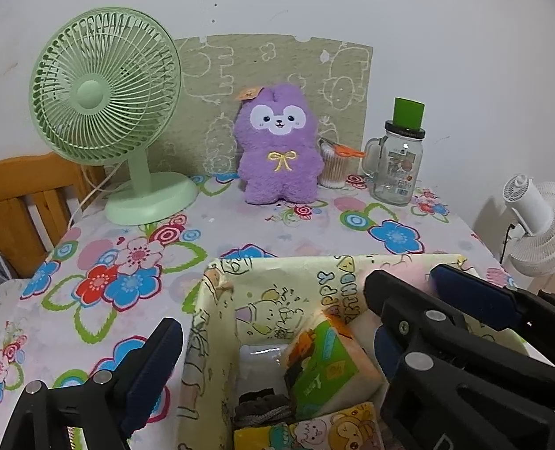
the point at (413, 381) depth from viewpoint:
4.8 centimeters
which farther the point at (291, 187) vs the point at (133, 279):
the point at (291, 187)
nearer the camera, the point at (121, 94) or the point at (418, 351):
the point at (418, 351)
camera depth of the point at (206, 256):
31.9 centimeters
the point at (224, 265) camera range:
16.2 centimeters
